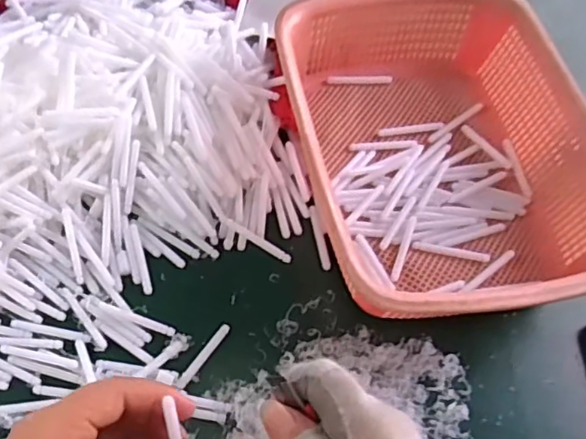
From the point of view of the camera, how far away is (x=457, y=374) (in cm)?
43.0

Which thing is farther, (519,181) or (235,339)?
(519,181)

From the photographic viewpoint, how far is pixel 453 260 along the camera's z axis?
48.2 centimetres

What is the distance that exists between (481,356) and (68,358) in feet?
0.985

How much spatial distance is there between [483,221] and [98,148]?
1.023 feet

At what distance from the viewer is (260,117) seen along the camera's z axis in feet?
1.725

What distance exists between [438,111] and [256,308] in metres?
0.252

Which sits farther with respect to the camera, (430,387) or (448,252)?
(448,252)

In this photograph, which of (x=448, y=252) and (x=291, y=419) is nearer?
(x=291, y=419)

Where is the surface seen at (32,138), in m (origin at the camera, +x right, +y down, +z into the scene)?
(-0.198, -0.059, 0.452)

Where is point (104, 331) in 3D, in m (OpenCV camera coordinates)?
(-0.137, 0.082, 0.416)

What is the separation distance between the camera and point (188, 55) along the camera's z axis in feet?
1.733

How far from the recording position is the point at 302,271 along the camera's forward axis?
469 millimetres

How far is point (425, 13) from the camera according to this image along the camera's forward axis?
1.860 ft

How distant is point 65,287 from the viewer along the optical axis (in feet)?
1.413

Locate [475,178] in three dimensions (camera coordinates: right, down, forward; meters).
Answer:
(0.151, -0.030, 0.534)

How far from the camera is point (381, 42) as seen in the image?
0.580 m

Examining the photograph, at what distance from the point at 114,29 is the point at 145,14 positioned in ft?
0.141

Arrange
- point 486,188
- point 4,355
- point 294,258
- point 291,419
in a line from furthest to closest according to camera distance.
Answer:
point 486,188, point 294,258, point 4,355, point 291,419

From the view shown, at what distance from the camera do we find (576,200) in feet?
1.594

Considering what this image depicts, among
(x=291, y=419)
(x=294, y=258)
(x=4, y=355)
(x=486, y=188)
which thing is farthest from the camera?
(x=486, y=188)

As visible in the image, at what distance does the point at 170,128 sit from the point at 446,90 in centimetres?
25.2

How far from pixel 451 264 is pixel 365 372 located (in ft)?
0.390
